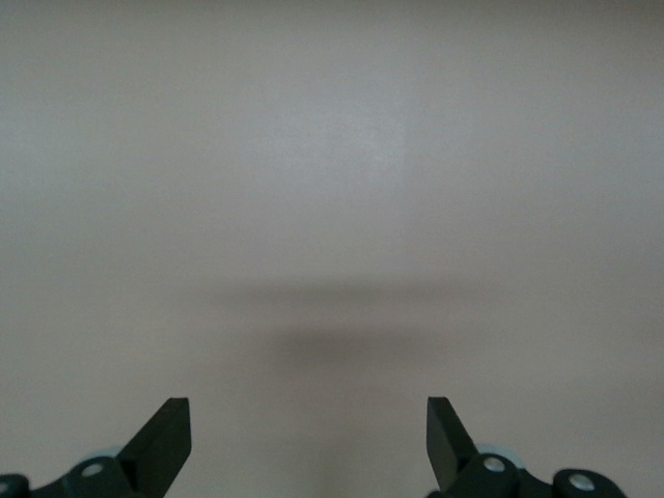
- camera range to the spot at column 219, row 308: 58.9 centimetres
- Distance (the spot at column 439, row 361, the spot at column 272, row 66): 47.6 centimetres
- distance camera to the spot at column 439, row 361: 58.6 centimetres
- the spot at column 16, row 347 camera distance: 61.1 centimetres
